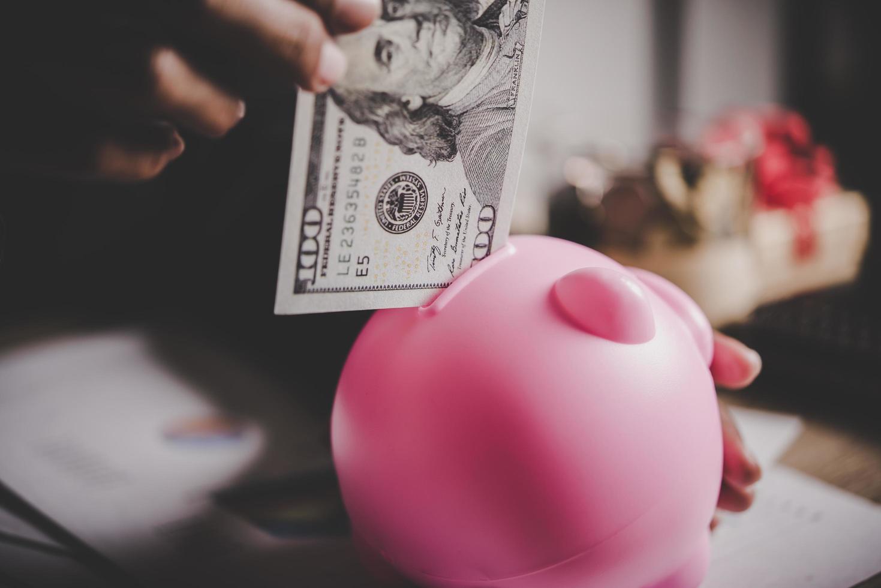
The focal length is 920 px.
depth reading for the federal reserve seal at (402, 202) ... 24 centimetres
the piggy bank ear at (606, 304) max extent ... 3 centimetres
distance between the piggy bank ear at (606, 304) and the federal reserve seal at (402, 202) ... 6 centimetres
